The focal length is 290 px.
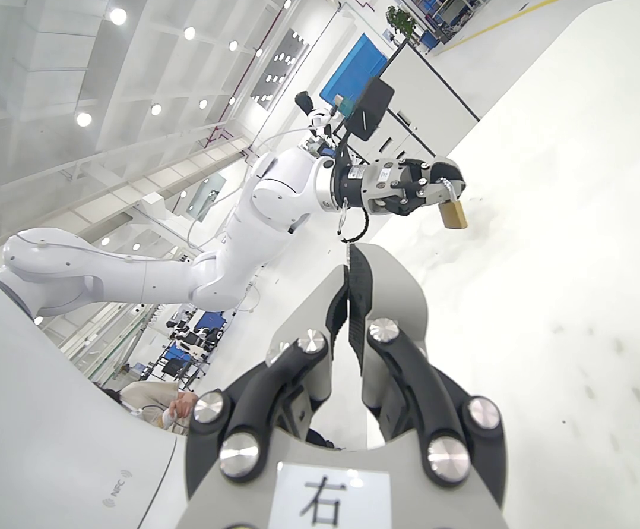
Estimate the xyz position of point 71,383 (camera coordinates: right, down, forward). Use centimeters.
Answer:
(-31.4, 15.0, 35.6)

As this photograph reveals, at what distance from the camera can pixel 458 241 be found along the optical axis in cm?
34.8

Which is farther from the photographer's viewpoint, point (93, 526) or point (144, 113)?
point (144, 113)

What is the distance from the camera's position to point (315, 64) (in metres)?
5.128

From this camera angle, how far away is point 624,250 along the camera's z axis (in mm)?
171

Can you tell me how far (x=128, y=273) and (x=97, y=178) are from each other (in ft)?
15.770

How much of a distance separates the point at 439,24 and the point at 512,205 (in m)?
5.700

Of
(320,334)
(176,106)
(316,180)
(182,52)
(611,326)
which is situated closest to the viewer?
(320,334)

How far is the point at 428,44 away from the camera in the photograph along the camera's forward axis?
448.8 cm

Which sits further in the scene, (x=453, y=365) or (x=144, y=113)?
(x=144, y=113)

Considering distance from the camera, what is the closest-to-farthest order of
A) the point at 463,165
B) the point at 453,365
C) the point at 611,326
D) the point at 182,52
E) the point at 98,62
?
1. the point at 611,326
2. the point at 453,365
3. the point at 463,165
4. the point at 98,62
5. the point at 182,52

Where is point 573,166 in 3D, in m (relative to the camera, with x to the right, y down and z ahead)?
(0.242, -0.094, 0.249)

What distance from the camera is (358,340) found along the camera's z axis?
110 millimetres

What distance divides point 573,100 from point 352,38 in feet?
19.729

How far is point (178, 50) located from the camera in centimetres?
390.7

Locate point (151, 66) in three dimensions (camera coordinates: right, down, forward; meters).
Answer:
(-2.222, -2.629, 3.695)

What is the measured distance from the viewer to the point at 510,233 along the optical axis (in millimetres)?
276

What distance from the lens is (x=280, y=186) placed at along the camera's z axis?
1.276ft

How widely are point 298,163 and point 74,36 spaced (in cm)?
397.4

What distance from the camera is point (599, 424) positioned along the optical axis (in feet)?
0.444

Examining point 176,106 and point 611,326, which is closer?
point 611,326

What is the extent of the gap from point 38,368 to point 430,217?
57.4 centimetres

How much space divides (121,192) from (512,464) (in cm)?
552.9
